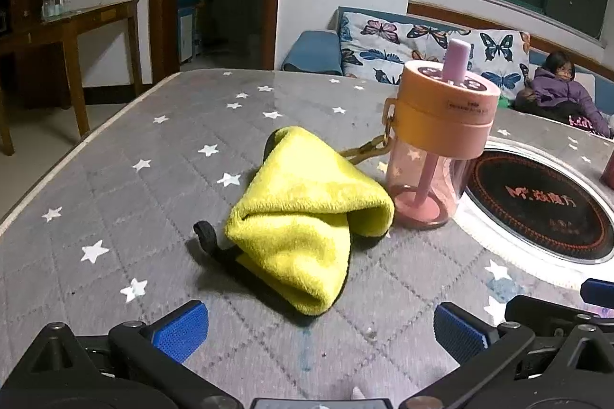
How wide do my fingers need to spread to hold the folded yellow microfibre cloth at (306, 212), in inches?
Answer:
Around 3.1 in across.
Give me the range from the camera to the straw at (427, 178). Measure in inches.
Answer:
Its depth is about 10.8 in.
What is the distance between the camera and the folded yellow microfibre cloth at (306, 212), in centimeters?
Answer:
The camera is 22.6 cm from the folded yellow microfibre cloth at (306, 212).
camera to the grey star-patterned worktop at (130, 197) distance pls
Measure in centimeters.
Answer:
Estimated at 30.1 cm.
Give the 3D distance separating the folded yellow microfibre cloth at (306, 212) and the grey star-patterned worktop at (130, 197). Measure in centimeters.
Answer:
19.0 cm
